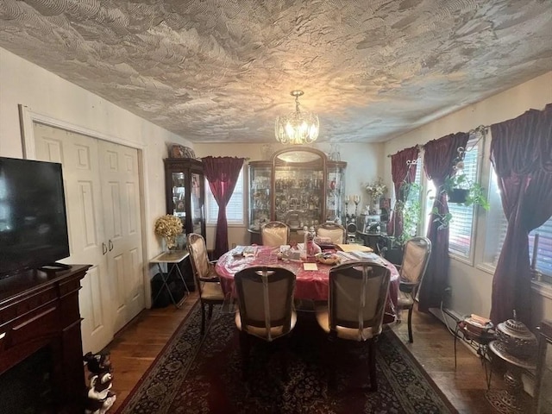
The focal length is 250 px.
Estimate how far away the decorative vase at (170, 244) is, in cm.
350.2
